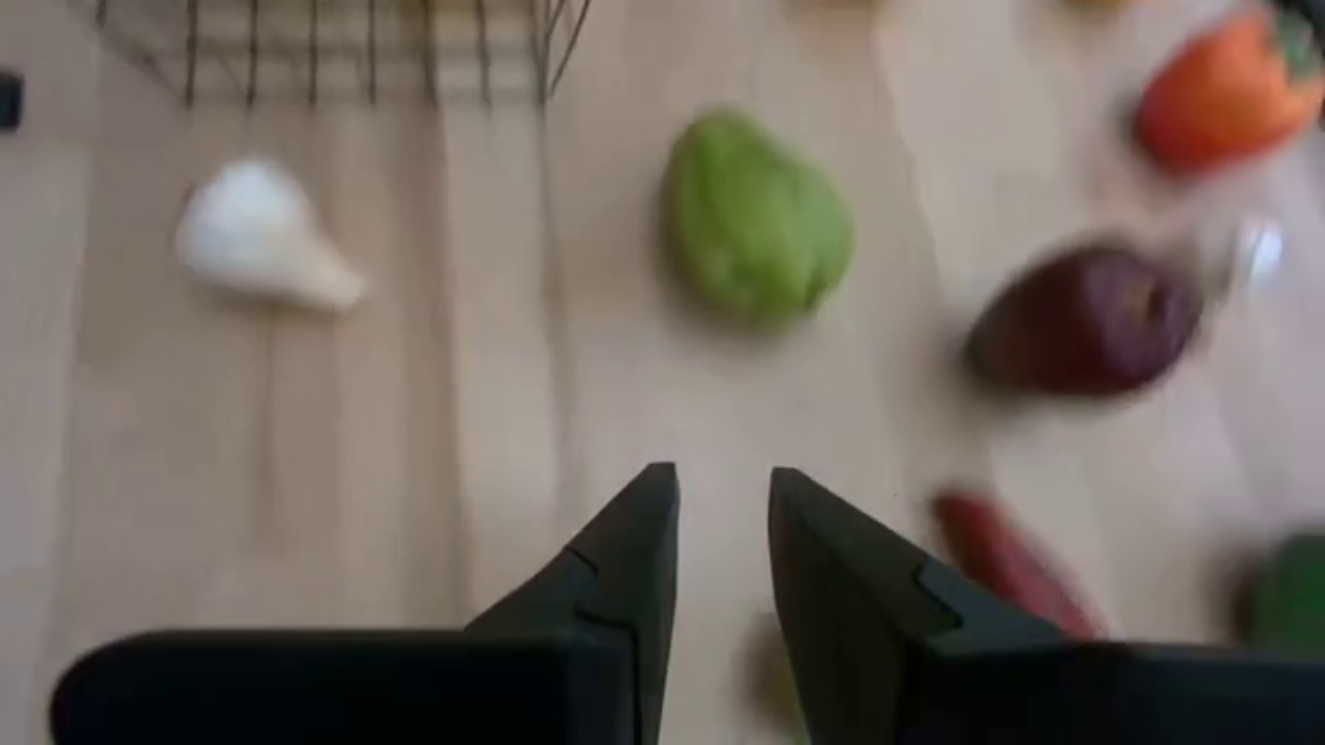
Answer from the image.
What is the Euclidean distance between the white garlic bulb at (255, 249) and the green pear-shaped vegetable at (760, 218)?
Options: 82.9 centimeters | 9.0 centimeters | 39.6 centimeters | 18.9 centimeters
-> 18.9 centimeters
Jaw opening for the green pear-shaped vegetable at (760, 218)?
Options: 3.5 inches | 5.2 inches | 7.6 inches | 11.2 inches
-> 3.5 inches
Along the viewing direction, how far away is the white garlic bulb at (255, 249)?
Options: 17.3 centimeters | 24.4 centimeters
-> 24.4 centimeters
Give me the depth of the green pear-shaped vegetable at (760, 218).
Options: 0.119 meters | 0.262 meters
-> 0.262 meters
